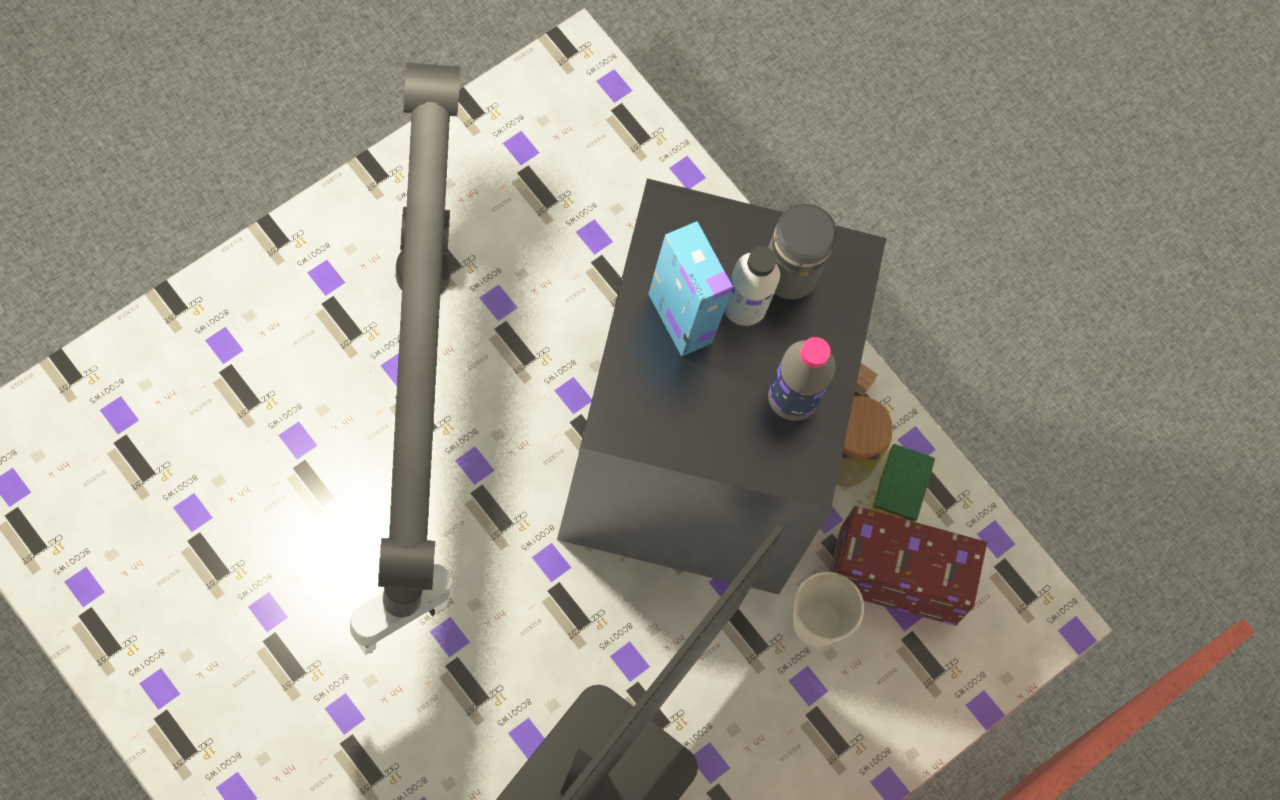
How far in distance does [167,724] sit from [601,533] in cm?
56.0

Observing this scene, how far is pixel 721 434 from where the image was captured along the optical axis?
2599 mm

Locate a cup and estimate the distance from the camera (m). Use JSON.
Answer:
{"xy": [827, 609], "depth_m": 2.914}

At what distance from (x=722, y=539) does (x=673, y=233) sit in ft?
1.44

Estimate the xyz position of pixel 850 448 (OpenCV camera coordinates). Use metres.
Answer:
(0.255, 0.059, 2.863)

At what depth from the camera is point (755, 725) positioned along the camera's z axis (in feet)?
9.38

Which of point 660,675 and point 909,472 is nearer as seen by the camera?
point 660,675

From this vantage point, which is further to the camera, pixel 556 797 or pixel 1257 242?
pixel 1257 242

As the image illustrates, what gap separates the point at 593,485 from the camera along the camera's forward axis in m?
2.69

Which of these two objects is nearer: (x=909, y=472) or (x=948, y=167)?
(x=909, y=472)

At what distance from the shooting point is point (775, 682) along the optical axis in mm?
2880

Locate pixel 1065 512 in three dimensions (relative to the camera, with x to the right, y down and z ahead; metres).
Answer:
(0.656, 0.173, 3.642)

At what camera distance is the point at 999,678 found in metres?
2.91

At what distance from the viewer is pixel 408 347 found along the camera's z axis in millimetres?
2487

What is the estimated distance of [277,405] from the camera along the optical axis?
115.43 inches

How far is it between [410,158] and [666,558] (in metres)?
0.65

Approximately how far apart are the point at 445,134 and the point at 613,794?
825 millimetres

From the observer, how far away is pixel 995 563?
9.716 ft
